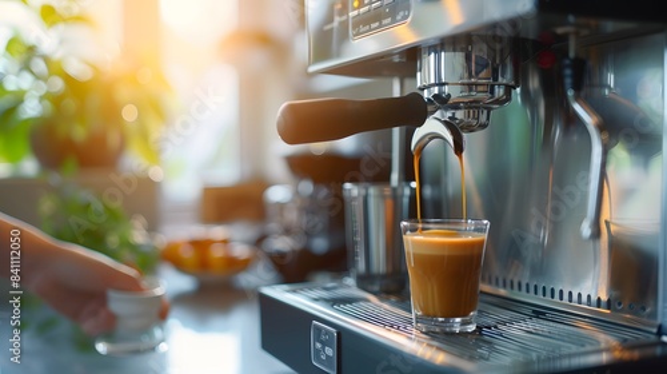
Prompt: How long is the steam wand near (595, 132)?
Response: 0.146 m

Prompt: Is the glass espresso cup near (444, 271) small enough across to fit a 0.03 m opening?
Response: no

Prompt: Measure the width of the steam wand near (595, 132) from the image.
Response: 0.011 m

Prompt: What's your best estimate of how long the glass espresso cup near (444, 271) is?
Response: 0.078 m

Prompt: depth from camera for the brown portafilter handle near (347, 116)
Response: 0.748 m

